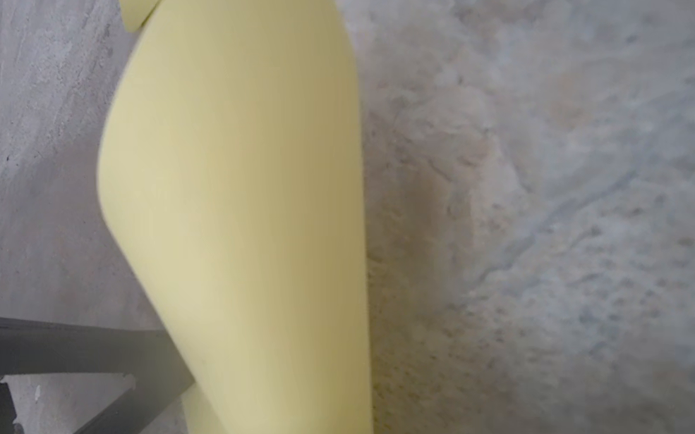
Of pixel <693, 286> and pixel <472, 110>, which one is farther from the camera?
pixel <472, 110>
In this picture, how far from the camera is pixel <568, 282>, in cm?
8.3
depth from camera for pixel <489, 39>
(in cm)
9.9
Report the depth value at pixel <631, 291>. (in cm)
7.8
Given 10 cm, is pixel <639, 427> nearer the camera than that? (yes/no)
yes
